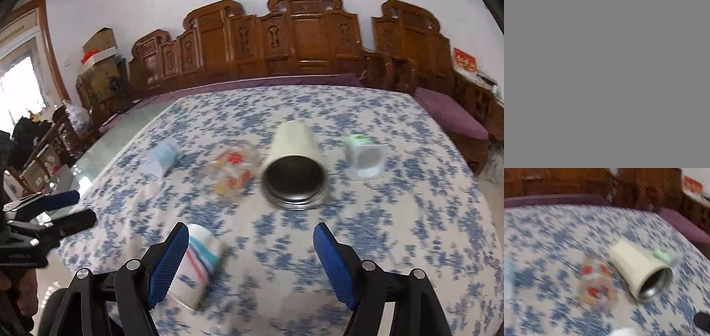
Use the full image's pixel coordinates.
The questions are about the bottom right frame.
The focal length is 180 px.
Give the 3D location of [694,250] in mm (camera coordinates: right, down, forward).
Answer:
(361, -25, 660)

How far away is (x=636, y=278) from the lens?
12.18 inches

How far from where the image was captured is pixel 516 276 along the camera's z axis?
32.5cm

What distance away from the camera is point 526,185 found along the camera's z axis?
1.170 m

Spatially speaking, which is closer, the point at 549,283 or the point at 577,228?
the point at 549,283

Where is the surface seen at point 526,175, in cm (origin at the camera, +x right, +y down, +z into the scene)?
(-55.7, -61.7, 114.8)

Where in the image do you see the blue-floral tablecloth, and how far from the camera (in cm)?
[541, 319], 25.5 cm

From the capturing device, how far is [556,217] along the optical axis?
0.613 metres

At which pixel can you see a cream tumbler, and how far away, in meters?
(640, 272), 0.309 meters

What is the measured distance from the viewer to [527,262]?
1.214 ft

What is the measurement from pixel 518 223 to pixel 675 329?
547 millimetres

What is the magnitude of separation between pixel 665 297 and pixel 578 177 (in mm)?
1207

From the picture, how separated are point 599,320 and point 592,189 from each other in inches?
49.73

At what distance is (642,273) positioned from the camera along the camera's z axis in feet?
1.001

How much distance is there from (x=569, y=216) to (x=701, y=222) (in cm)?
127.3

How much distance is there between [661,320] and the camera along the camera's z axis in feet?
1.038

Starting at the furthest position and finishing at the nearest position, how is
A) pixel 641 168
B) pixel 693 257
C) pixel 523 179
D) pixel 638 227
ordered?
1. pixel 641 168
2. pixel 523 179
3. pixel 638 227
4. pixel 693 257

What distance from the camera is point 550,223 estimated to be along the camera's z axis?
0.561 metres

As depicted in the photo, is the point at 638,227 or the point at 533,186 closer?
the point at 638,227
